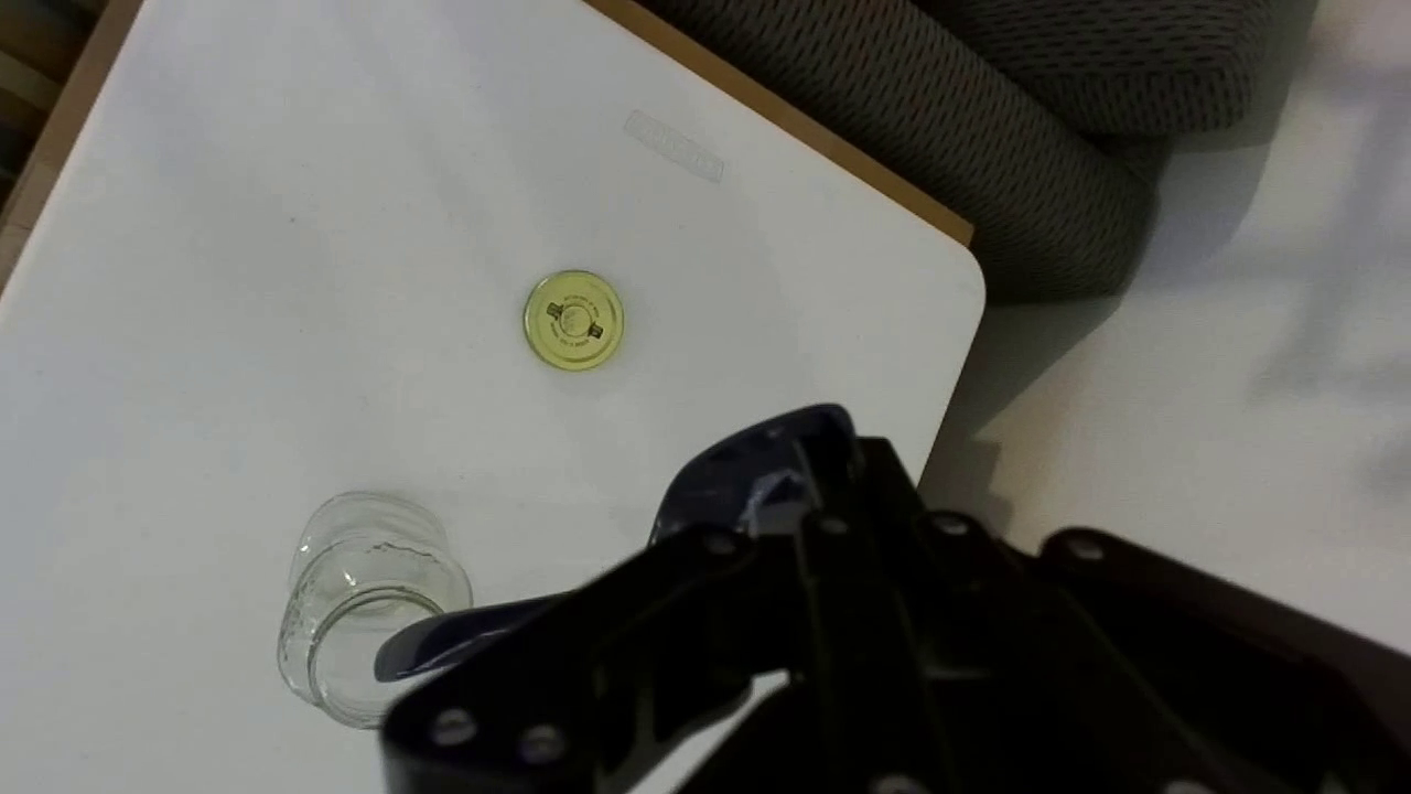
(1) Any idea how wide the gold round lid @ (575, 307) is? [meters]
Solution: It measures about 0.066 m.
(2) How far does the camera sit from the gold round lid @ (575, 307)? [meters]
Solution: The depth is 0.534 m.
